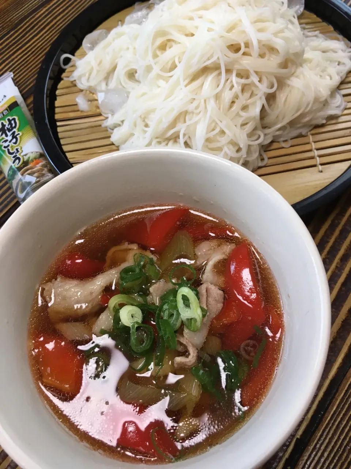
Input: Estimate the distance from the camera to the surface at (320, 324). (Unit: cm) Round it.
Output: 16cm
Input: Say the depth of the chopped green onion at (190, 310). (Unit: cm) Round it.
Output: 19cm
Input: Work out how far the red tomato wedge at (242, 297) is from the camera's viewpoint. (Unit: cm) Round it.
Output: 20cm
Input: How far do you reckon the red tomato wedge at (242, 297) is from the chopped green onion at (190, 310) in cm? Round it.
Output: 3cm
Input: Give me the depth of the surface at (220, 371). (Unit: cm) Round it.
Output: 19cm
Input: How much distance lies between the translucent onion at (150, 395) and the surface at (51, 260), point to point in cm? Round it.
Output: 7cm
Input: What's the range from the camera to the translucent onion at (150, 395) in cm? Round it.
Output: 19cm
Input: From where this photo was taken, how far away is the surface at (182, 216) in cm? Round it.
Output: 22cm
